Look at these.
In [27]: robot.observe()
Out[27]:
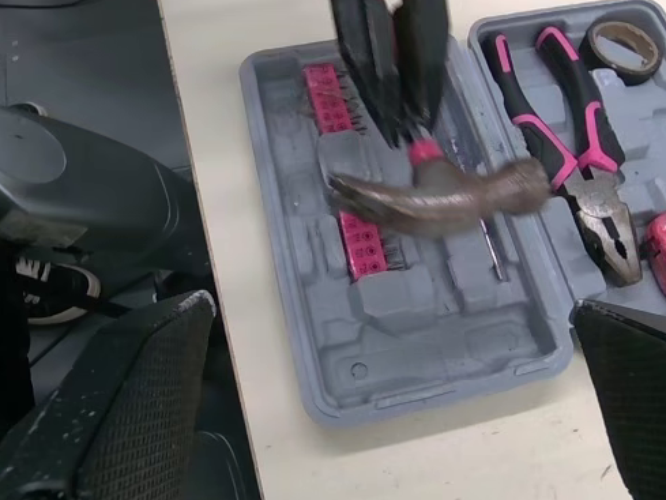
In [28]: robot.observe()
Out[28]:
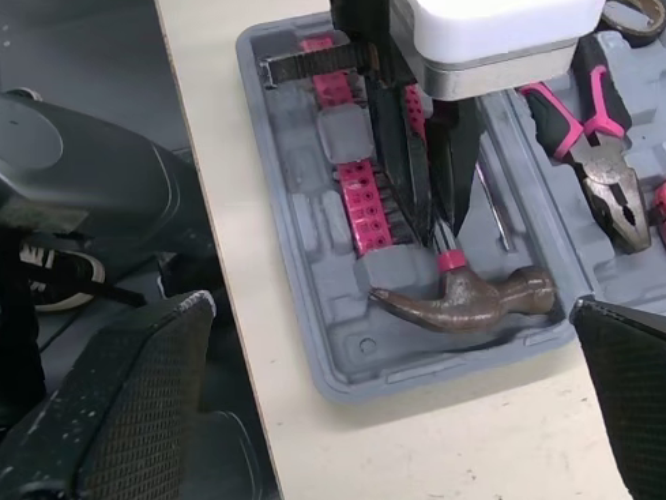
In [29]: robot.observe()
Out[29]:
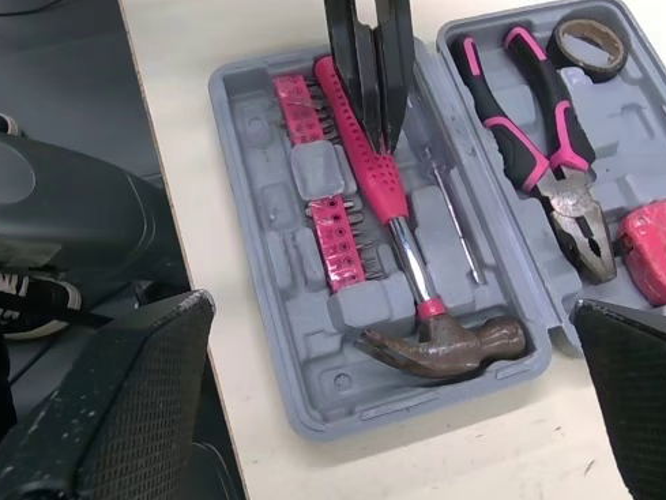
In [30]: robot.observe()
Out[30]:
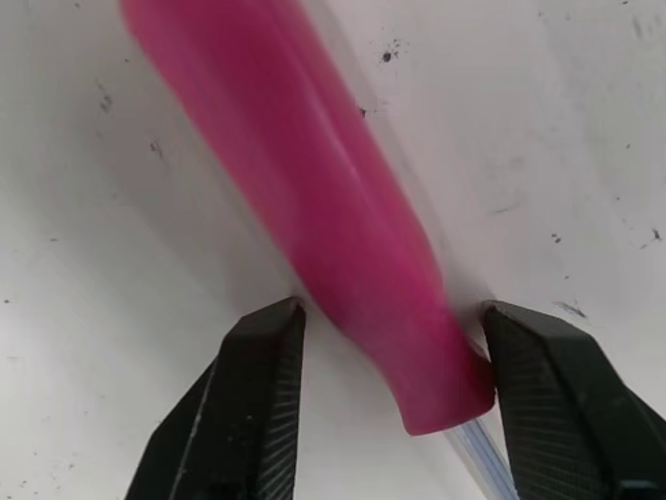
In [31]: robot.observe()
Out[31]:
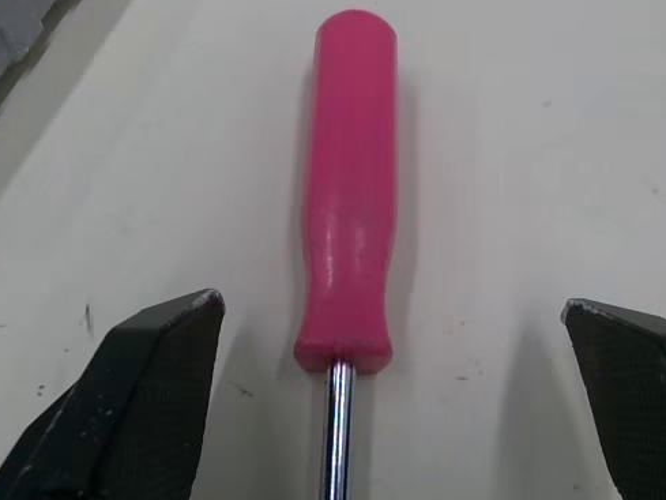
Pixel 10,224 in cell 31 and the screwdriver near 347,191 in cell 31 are 8.0 centimetres apart.
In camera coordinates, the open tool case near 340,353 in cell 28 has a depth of 23.1 centimetres.
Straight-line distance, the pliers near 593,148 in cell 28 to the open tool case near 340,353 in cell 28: 15.7 centimetres.
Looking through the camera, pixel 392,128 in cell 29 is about 22.3 centimetres away.
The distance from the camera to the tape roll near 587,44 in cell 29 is 30.7 centimetres.
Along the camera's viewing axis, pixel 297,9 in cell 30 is 7.7 centimetres out.
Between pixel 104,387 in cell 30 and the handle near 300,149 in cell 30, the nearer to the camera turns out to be the handle near 300,149 in cell 30.
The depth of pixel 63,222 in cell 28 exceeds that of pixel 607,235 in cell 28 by 13.1 centimetres.
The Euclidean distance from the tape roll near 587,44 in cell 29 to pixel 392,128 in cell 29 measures 16.5 centimetres.
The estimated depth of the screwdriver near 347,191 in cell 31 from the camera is 11.3 centimetres.
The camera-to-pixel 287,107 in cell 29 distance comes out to 27.7 centimetres.
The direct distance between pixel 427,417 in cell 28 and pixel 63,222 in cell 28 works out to 28.5 centimetres.
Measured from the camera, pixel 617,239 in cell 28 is 24.0 centimetres away.
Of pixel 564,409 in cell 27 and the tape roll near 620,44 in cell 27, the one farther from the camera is the tape roll near 620,44 in cell 27.
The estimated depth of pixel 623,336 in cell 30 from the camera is 10.1 centimetres.
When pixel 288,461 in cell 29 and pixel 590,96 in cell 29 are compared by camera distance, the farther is pixel 590,96 in cell 29.
